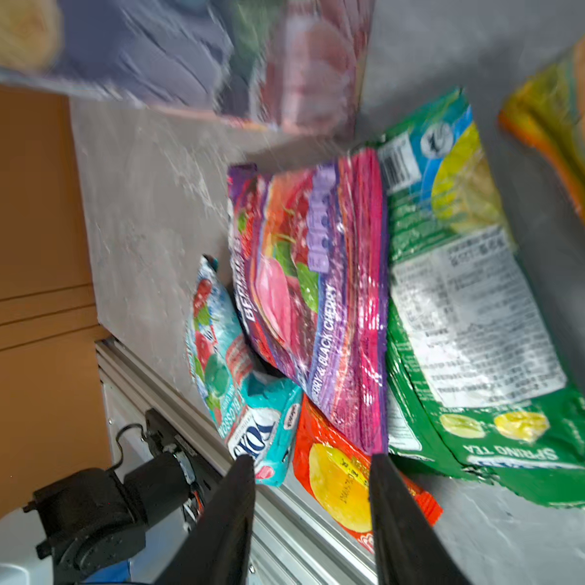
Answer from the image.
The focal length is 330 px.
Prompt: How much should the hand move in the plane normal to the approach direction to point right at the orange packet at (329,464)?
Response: right: 1.1 cm / down: 11.5 cm

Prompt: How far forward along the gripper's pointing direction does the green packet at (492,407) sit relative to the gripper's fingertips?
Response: 3.4 cm

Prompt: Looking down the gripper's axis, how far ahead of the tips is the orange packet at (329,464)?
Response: 8.8 cm

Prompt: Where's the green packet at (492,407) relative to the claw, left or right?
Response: right

